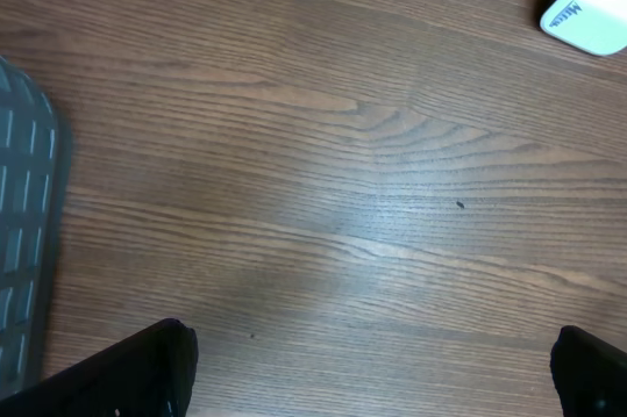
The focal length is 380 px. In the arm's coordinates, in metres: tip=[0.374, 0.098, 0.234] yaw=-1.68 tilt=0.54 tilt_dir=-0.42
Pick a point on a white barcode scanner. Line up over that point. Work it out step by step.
White barcode scanner: pixel (597, 23)
Where the gripper would land: (318, 261)
Offset right in the image ≈ 0.245 m
Offset up in the image ≈ 0.220 m
Image right, in the arm's axes = (cos(yaw), sin(yaw)) = (cos(-1.68), sin(-1.68)) = (-0.109, -0.994)
Image up, in the arm's axes = (-sin(yaw), cos(yaw)) = (0.994, -0.109)
Move = offset right · image right + offset up · image up = 0.245 · (-0.109, -0.994) + 0.220 · (0.994, -0.109) = (0.192, -0.268) m
Goal = tip + move = (0.374, 0.098) + (0.192, -0.268) = (0.566, -0.170) m
Distance to move = √(0.192² + (-0.268)²) = 0.330 m
Lined up to begin with (within 0.02 m)? 0.330 ≥ 0.02, so no
